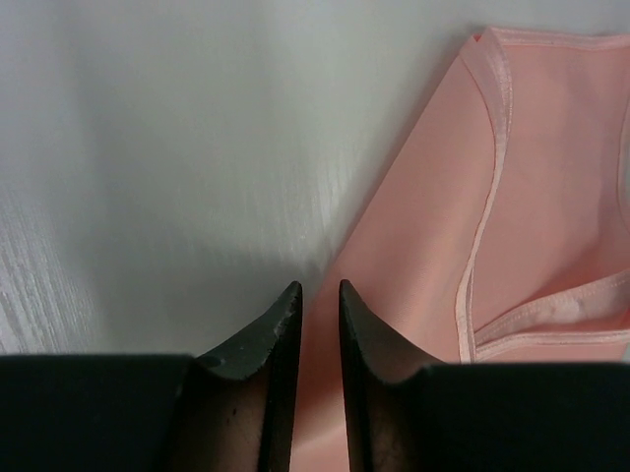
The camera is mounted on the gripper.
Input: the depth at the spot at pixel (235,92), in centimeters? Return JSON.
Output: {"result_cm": 12.8}
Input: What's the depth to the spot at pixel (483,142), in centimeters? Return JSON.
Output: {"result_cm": 18.7}
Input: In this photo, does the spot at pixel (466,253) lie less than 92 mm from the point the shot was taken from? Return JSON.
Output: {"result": false}
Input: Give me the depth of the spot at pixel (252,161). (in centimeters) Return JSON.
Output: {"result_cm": 13.4}
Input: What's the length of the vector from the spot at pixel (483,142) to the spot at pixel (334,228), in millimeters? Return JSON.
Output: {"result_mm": 92}
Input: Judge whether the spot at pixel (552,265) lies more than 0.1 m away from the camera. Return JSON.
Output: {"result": true}
